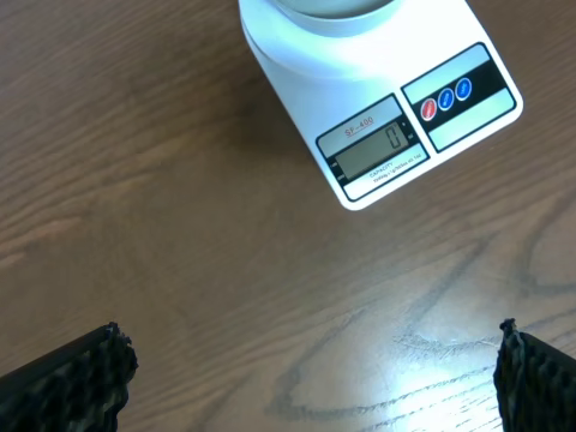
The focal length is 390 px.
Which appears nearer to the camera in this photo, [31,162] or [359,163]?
[359,163]

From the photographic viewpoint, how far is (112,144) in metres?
0.34

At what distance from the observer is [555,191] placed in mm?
274

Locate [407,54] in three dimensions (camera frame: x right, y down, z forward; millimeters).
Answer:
(86, -116, 274)

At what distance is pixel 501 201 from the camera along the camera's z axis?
28.0 cm

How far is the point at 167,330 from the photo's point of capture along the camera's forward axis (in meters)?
0.32

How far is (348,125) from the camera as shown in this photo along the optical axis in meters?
0.28

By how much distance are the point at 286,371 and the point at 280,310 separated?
0.05 m

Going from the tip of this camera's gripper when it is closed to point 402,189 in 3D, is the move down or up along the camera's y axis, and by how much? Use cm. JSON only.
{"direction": "up", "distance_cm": 5.5}

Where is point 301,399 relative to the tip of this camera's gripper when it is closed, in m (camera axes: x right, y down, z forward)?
(0.005, 0.107, 0.205)

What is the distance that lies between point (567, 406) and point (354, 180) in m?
0.22

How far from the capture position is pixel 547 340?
270mm

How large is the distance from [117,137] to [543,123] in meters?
0.34

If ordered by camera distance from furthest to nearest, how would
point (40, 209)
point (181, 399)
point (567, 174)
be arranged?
point (40, 209), point (181, 399), point (567, 174)

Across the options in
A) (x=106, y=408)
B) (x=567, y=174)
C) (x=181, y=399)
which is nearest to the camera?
(x=106, y=408)

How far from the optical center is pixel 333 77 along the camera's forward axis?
278mm

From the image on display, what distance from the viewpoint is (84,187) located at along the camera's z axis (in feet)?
1.12

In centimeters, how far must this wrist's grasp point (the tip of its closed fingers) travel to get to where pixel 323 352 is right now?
21.7

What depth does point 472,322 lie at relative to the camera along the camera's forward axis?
280 millimetres

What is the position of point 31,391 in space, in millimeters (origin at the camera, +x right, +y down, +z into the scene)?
(-44, 30, 69)

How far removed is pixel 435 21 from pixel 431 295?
0.20 m

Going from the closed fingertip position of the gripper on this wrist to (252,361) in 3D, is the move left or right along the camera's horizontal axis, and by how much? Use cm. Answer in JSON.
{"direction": "left", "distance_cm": 3.4}

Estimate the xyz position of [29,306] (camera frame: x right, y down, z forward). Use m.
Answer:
(-0.218, 0.077, 0.344)

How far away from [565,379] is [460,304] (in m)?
0.23

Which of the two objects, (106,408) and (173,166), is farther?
(173,166)
